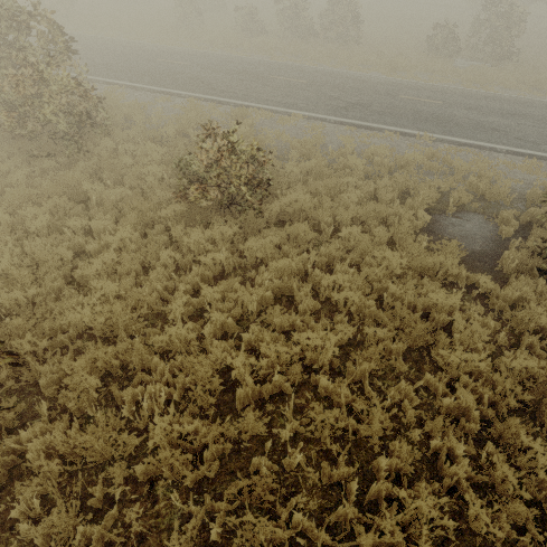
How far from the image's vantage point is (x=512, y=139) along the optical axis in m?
11.6

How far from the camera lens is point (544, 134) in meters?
11.9

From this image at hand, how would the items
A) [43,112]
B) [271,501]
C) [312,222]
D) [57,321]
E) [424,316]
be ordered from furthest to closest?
[43,112] > [312,222] > [424,316] > [57,321] > [271,501]

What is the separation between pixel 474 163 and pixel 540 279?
5.19 metres

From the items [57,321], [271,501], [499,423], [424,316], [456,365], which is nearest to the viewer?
[271,501]

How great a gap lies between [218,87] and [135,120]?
4.57 metres

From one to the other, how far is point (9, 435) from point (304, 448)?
3434 mm

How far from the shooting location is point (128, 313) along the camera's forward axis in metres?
5.63

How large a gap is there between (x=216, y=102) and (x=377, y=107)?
622cm

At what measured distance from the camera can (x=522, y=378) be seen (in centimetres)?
522

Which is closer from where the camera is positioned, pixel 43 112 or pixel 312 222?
pixel 312 222

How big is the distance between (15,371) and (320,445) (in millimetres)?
4330

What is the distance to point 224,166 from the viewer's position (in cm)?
722

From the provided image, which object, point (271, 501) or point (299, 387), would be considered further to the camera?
point (299, 387)

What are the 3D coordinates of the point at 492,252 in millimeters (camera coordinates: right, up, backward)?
(4920, 483, -7676)

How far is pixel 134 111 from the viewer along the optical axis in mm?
11572

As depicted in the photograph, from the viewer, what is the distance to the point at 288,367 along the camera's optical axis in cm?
512

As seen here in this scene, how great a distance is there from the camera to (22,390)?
17.1 feet

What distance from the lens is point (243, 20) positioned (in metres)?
22.8

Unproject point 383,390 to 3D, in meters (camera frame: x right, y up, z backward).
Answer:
(1.62, -1.71, -5.22)

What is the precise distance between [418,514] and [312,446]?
1.39 meters

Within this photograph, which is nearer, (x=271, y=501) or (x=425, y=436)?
(x=271, y=501)

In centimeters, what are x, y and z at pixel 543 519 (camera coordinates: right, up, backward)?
(311, -283, -405)
